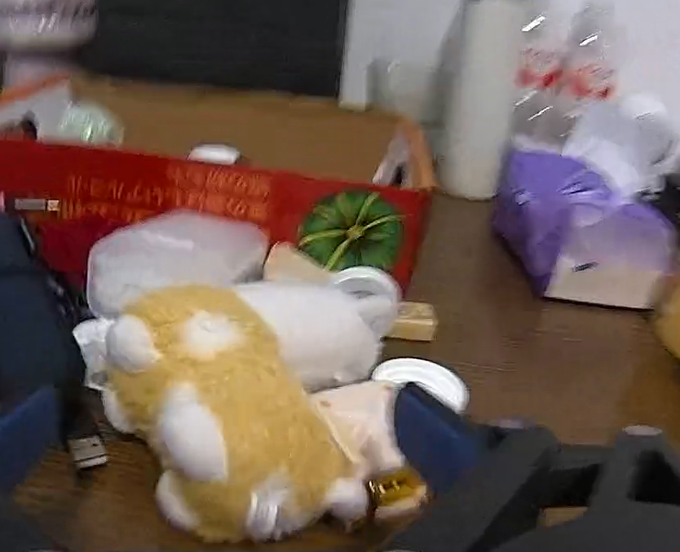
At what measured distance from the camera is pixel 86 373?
0.778 feet

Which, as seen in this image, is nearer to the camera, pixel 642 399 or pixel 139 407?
pixel 139 407

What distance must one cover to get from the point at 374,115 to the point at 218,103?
14.2cm

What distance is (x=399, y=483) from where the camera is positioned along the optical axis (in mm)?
208

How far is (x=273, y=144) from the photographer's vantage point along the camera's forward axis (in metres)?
0.543

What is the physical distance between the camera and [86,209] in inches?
13.03

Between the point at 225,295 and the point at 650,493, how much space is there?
0.178 m

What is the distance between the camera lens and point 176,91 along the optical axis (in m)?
0.525

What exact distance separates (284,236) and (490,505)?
27.5 centimetres

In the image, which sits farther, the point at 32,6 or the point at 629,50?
the point at 629,50

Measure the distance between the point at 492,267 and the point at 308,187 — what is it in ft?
0.593

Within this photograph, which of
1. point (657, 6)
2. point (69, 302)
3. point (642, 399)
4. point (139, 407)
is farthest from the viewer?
point (657, 6)

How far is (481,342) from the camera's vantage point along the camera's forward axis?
0.344m

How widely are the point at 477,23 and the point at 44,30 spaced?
1.452ft

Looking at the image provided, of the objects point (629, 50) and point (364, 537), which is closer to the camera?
point (364, 537)

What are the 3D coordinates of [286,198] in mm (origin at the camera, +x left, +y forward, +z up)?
(29, 328, 42)

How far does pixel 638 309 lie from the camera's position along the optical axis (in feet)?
1.355

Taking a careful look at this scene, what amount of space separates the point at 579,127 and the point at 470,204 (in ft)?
0.435

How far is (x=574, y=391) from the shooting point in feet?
1.026

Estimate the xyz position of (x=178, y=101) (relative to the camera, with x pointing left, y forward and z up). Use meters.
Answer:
(0.145, 0.525, 0.160)

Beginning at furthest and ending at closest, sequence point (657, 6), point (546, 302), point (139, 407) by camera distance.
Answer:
point (657, 6), point (546, 302), point (139, 407)

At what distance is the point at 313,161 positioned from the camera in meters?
0.549

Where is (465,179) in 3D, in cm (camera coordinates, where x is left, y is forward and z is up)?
(-12.2, 57.2, 9.0)
